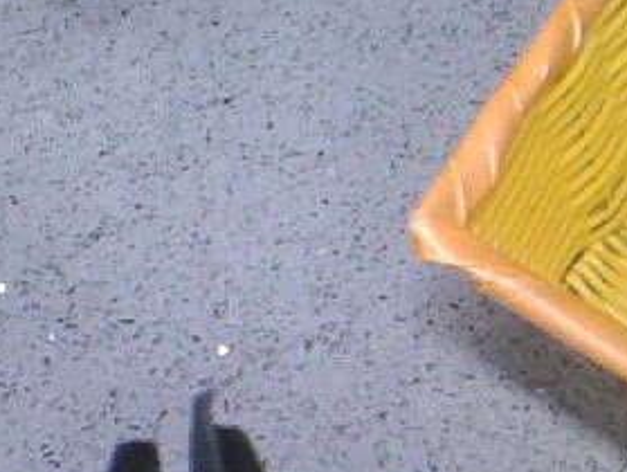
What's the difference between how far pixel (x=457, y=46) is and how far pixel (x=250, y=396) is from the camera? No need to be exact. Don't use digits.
Six centimetres

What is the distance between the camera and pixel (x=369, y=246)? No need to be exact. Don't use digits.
Thirty-five centimetres

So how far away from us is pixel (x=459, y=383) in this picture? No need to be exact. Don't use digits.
Thirty-three centimetres

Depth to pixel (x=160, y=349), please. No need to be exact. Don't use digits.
Thirty-three centimetres

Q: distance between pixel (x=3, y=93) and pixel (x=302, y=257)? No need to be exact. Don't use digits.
Twelve centimetres

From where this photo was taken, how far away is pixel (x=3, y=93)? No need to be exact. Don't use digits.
Thirty-seven centimetres

